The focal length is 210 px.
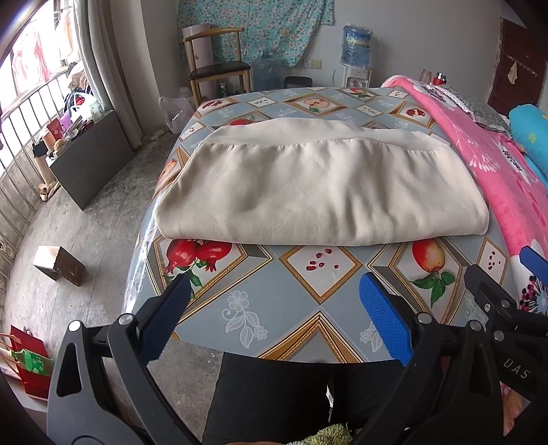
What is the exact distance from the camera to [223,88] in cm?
159.9

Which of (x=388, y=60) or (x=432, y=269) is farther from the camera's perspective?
(x=388, y=60)

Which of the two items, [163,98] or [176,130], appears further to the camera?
[176,130]

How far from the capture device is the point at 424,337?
5.3 centimetres

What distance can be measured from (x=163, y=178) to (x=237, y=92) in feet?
5.69

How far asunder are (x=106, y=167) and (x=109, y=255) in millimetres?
666

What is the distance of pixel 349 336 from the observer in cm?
17.4

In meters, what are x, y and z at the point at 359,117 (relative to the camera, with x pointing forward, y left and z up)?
(0.445, -0.206, 0.246)

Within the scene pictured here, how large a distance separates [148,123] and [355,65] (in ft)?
6.02

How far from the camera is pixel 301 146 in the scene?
302mm

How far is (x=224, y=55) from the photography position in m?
1.45

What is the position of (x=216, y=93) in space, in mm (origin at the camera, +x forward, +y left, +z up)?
(1612, 536, 1124)

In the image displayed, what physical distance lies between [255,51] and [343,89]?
1.42m

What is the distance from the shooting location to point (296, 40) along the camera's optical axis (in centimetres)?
136.9

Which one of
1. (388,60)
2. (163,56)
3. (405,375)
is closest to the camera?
(405,375)

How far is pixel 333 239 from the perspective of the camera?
0.707 ft

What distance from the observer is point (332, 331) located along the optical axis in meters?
0.18

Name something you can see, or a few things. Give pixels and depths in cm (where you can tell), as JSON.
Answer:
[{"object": "wooden chair", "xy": [215, 64], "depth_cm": 120.1}, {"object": "table", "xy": [308, 301], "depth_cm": 19.7}, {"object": "brown box", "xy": [58, 265]}, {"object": "water dispenser bottle", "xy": [356, 46]}, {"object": "pink floral blanket", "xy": [506, 178]}, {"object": "cream garment", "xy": [318, 191], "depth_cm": 24.8}]
